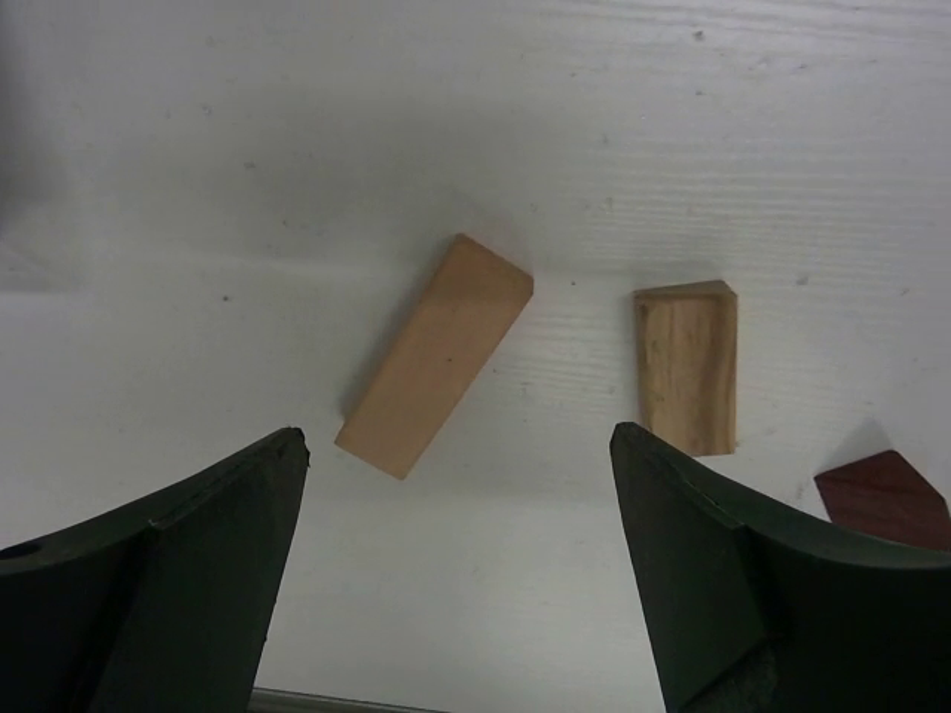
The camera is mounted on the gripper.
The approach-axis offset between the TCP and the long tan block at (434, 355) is 0.046 metres.
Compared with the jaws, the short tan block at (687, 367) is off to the right.
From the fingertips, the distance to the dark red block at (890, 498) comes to 0.158 metres.
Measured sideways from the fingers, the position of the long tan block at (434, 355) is 0.009 metres to the left.
